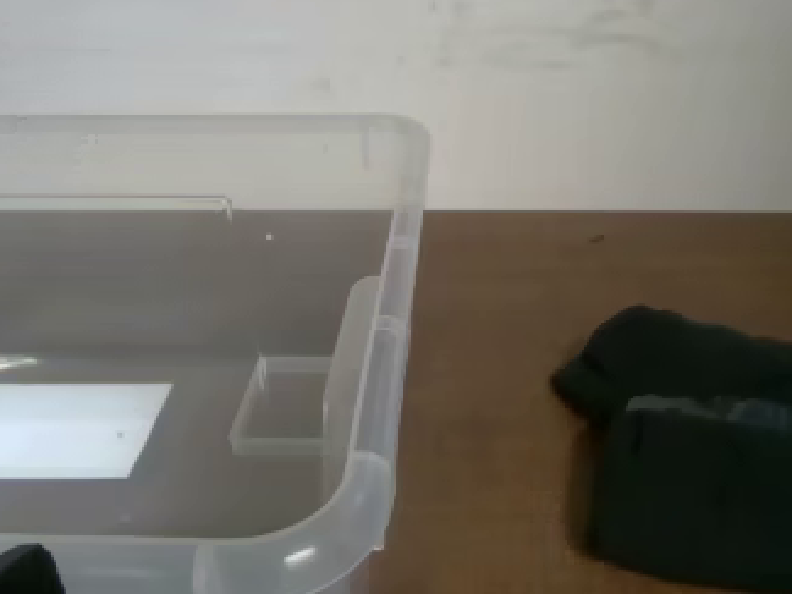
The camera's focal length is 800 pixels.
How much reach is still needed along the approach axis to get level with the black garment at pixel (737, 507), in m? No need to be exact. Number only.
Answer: 0.17
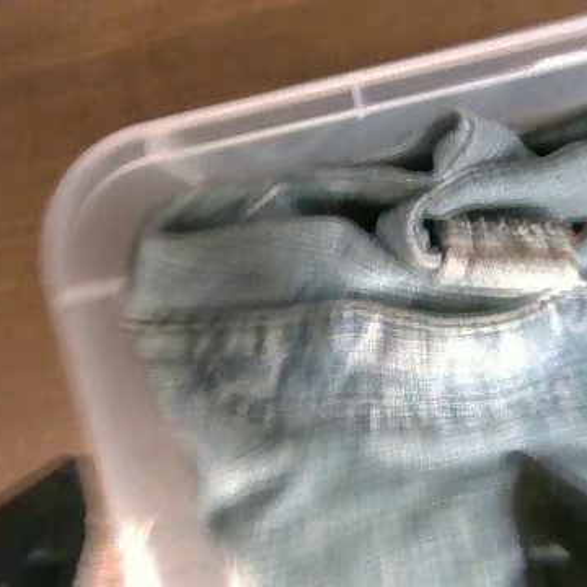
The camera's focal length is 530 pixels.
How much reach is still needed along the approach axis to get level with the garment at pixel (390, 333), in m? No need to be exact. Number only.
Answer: 0.04
